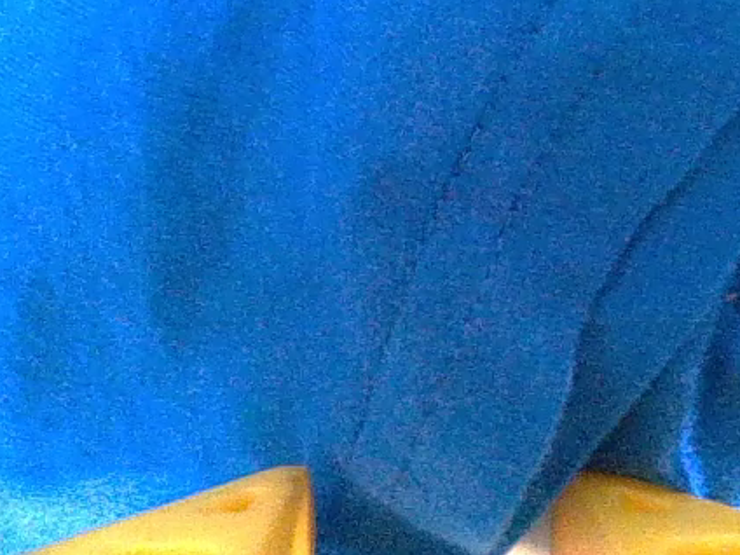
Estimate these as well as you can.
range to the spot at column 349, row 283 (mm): 84
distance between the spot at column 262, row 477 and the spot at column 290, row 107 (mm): 45
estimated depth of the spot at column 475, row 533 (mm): 87
